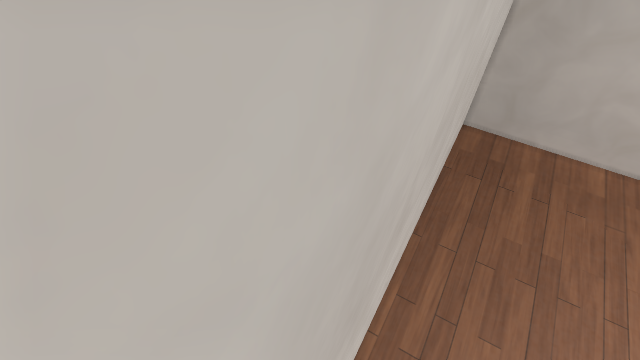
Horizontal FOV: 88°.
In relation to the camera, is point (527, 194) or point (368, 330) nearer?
point (368, 330)

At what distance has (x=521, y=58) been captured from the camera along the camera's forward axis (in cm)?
267.0

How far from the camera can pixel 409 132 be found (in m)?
0.500

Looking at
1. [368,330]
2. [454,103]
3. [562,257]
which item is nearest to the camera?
[454,103]

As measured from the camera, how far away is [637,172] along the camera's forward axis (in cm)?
278.7

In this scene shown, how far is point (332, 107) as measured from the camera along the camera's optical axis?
20.0 cm

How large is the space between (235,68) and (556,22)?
10.122 feet

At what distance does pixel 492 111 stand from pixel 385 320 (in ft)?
7.151

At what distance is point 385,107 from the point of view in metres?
0.313

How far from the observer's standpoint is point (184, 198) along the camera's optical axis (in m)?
0.115

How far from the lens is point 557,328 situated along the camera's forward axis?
2.016m

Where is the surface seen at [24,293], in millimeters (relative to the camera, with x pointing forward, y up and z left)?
(78, -27, 70)

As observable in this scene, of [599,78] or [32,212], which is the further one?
[599,78]

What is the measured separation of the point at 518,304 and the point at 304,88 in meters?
2.478

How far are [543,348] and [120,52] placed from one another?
252.0 cm

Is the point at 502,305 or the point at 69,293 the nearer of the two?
the point at 69,293

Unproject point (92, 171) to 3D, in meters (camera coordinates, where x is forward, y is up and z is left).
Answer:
(0.081, 0.002, 0.056)

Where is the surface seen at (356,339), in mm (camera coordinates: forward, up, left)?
(1367, -658, -151)

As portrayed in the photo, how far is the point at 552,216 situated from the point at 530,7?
5.161 ft

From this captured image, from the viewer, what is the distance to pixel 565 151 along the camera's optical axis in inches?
117.17

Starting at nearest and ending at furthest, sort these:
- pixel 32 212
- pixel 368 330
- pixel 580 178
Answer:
pixel 32 212 < pixel 368 330 < pixel 580 178

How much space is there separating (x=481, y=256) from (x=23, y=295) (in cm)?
261.4

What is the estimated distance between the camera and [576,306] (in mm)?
2105
